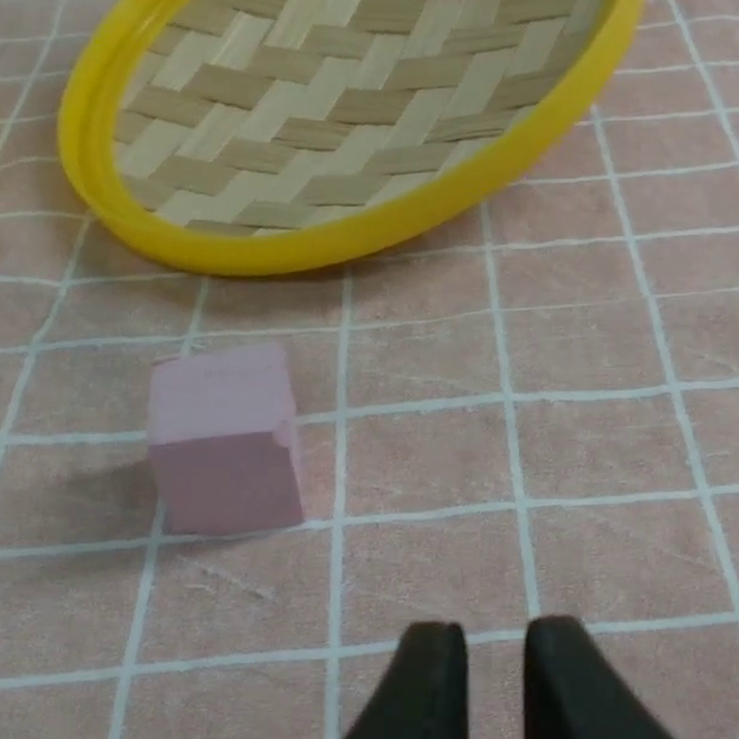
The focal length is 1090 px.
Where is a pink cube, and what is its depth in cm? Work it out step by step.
Pixel: (222, 391)
Edge pixels: (212, 353), (235, 534)
Apparent span = sqrt((235 - 212)**2 + (534 - 353)**2) = 182 px
Actual span ~ 4.7 cm
Depth = focal length * actual span / apparent span = 1090 * 4.7 / 182 = 28.1 cm
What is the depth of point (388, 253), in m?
0.372
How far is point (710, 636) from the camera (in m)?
0.251
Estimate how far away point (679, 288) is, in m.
0.347
